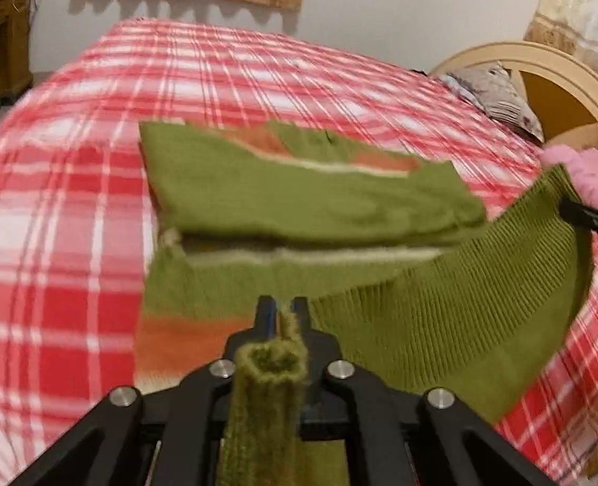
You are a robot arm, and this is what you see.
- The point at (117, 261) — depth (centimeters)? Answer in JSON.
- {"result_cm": 19.0}
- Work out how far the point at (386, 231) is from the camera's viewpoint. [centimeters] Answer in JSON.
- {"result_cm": 28.4}
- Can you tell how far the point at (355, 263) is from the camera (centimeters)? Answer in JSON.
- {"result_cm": 25.9}
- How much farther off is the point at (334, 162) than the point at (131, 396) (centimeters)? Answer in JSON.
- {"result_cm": 32.4}
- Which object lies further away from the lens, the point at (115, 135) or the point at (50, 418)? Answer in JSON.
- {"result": "point at (115, 135)"}
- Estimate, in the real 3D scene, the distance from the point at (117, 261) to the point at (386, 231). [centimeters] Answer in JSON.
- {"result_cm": 22.0}
